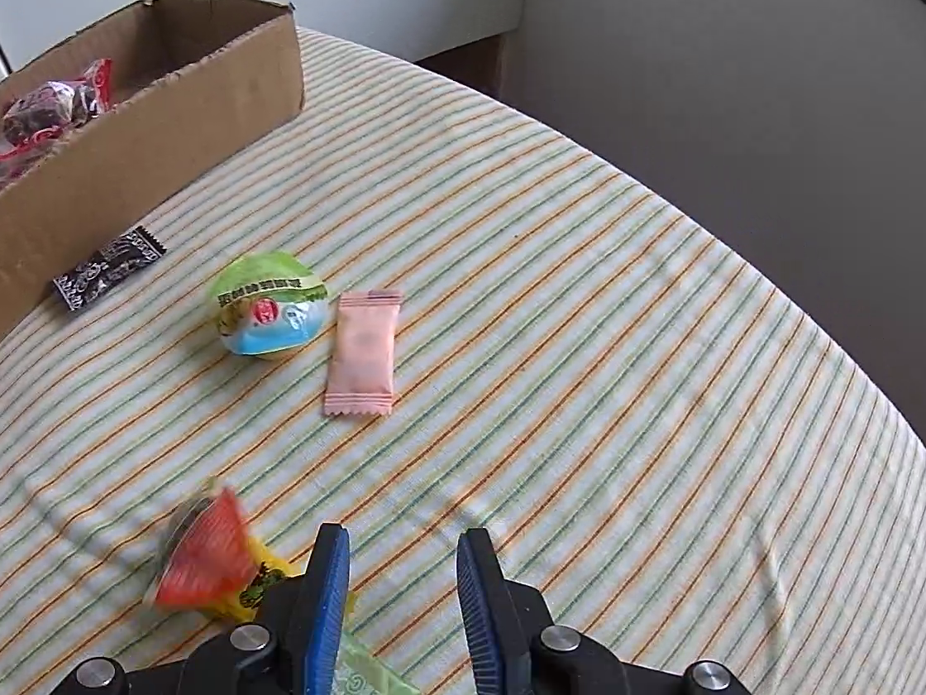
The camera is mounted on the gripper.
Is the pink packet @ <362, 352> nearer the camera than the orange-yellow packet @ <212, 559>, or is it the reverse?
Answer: orange-yellow packet
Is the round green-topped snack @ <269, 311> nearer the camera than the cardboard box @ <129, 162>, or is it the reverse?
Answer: round green-topped snack
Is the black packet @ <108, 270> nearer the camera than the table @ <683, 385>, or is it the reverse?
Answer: table
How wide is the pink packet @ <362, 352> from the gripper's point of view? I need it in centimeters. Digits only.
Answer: 2.2
